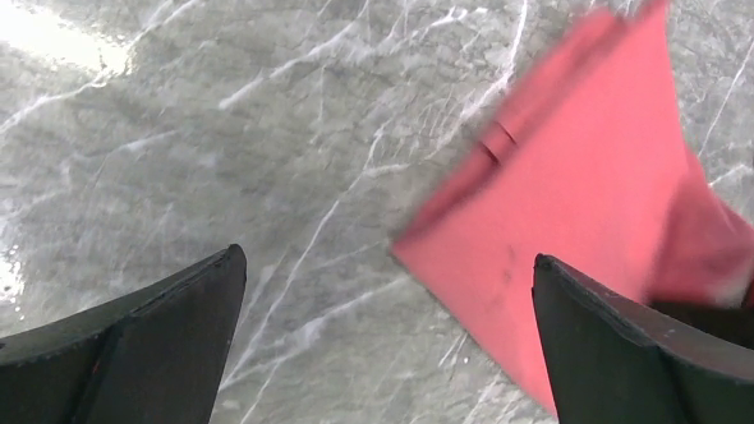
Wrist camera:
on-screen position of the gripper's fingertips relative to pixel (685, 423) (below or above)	Above.
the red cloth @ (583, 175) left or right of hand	Right.
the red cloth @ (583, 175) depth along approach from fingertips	16.4 centimeters.
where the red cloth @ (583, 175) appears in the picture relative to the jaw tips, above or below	Above.
